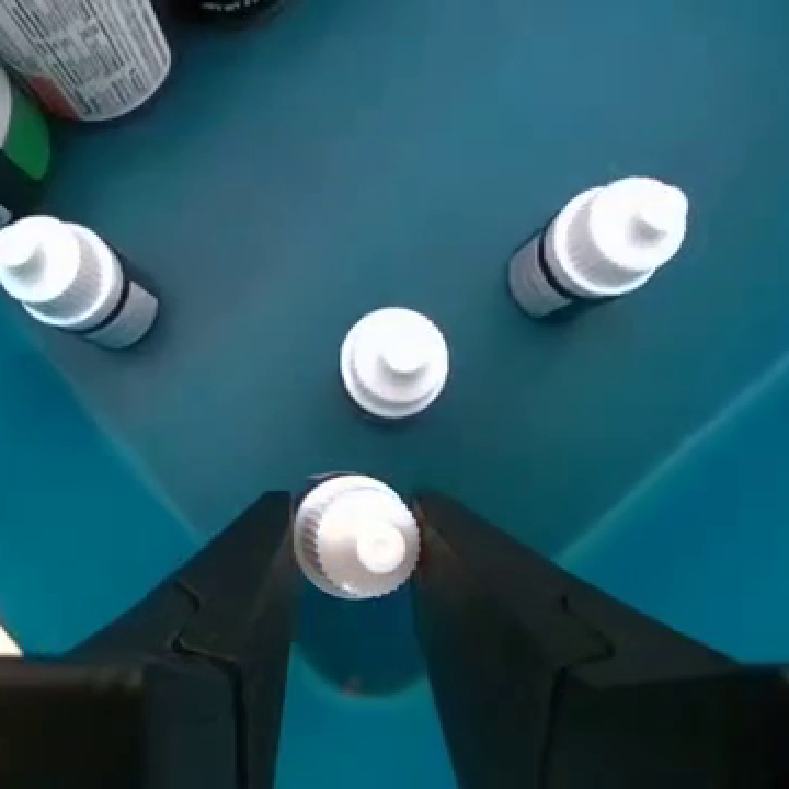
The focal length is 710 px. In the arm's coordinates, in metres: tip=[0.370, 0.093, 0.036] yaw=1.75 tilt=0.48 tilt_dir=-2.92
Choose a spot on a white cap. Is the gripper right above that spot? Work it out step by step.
White cap: pixel (353, 524)
Going straight down, the gripper lands at: (357, 524)
Offset right in the image: about -0.002 m
Offset up in the image: about 0.000 m
Image right, in the arm's axes = (cos(yaw), sin(yaw)) = (cos(1.75), sin(1.75)) = (-0.178, 0.984)
Image up, in the arm's axes = (-sin(yaw), cos(yaw)) = (-0.984, -0.178)
Move = offset right * image right + offset up * image up = -0.002 * (-0.178, 0.984) + 0.000 * (-0.984, -0.178) = (0.000, -0.002) m
Target = tip + move = (0.370, 0.093) + (0.000, -0.002) = (0.370, 0.091) m
Distance to move = sqrt(0.000^2 + (-0.002)^2) = 0.002 m
Lined up (within 0.02 m)? 0.002 < 0.02, so yes
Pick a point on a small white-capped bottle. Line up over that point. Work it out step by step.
Small white-capped bottle: pixel (610, 239)
Going straight down, the gripper lands at: (357, 524)
Offset right in the image: about 0.038 m
Offset up in the image: about 0.042 m
Image right, in the arm's axes = (cos(yaw), sin(yaw)) = (cos(1.75), sin(1.75)) = (-0.178, 0.984)
Image up, in the arm's axes = (-sin(yaw), cos(yaw)) = (-0.984, -0.178)
Move = offset right * image right + offset up * image up = 0.038 * (-0.178, 0.984) + 0.042 * (-0.984, -0.178) = (-0.048, 0.030) m
Target = tip + move = (0.370, 0.093) + (-0.048, 0.030) = (0.322, 0.123) m
Distance to move = sqrt((-0.048)^2 + 0.030^2) = 0.057 m
Lined up before the move (within 0.02 m)? 0.057 >= 0.02, so no
